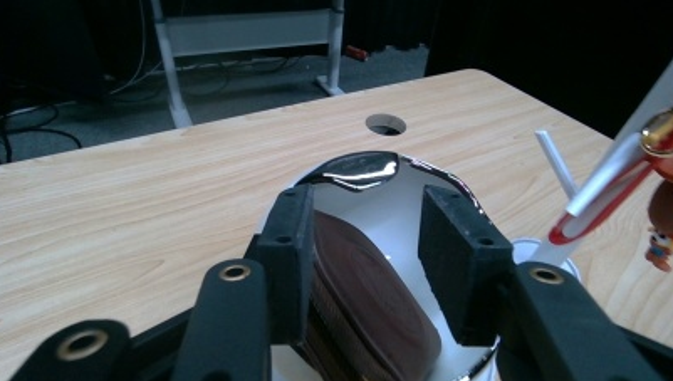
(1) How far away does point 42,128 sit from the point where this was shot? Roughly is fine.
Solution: 1.4 m.
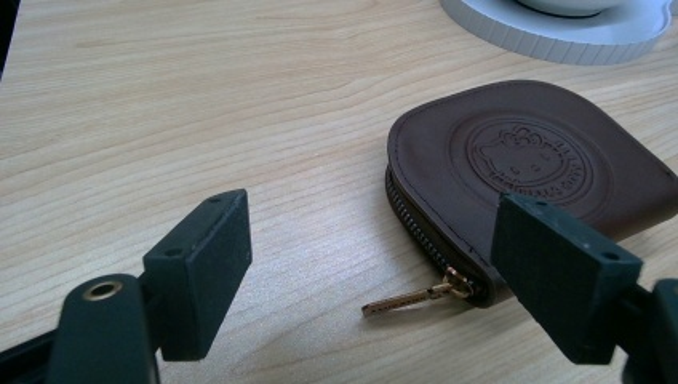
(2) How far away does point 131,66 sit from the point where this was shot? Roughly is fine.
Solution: 0.2 m.
